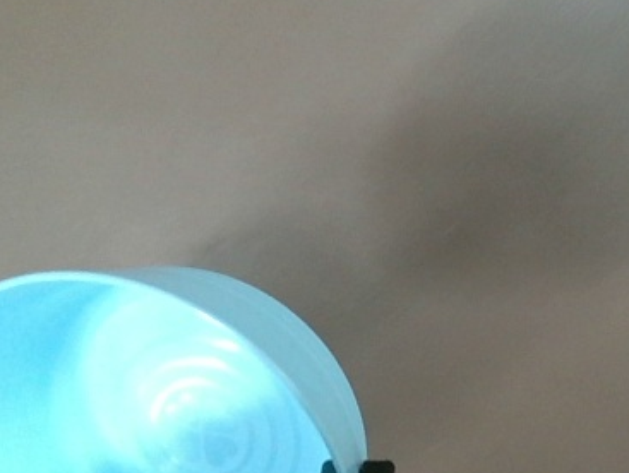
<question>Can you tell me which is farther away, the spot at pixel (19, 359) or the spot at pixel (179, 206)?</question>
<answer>The spot at pixel (179, 206).</answer>
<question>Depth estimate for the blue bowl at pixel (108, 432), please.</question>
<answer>About 21.6 centimetres.</answer>
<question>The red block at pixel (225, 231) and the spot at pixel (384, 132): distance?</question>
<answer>Not visible.</answer>
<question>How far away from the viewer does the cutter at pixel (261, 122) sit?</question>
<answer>Cutter not found.</answer>
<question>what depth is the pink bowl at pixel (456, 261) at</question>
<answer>Not in this picture.</answer>
